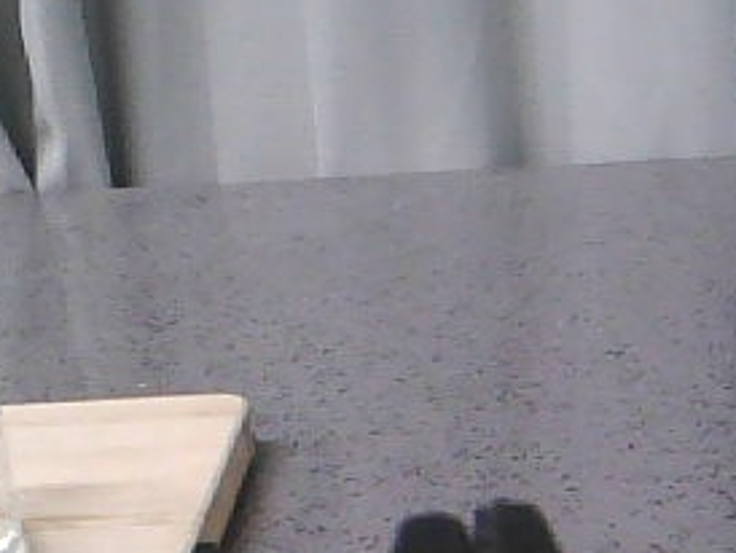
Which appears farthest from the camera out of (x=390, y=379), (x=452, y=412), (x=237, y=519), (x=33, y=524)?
(x=390, y=379)

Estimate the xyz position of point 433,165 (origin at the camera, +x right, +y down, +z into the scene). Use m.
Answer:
(0.036, -0.060, 0.710)

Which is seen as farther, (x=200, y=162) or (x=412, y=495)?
(x=200, y=162)

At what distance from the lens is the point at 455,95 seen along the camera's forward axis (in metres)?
0.697

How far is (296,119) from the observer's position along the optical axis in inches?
28.32

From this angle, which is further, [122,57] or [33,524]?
[122,57]

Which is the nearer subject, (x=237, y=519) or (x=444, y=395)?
(x=237, y=519)

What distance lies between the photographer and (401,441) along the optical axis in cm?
40.0

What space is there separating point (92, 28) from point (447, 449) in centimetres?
40.3

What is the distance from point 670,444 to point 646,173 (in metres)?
0.312

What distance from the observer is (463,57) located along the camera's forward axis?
690 millimetres

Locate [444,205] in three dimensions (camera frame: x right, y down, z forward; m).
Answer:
(0.037, -0.035, 0.641)

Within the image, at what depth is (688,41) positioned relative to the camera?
2.202 feet

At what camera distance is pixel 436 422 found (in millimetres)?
409

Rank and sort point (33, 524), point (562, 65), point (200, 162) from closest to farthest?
point (33, 524) < point (562, 65) < point (200, 162)

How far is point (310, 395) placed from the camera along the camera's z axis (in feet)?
1.439

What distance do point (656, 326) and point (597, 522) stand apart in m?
0.142

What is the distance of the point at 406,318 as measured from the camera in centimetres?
49.9

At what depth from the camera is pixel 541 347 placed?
0.461 m

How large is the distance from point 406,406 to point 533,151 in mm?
319

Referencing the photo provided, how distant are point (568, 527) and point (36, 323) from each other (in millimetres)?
266

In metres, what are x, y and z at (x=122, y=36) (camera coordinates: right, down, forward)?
(-0.131, -0.130, 0.721)

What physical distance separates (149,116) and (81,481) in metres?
0.406
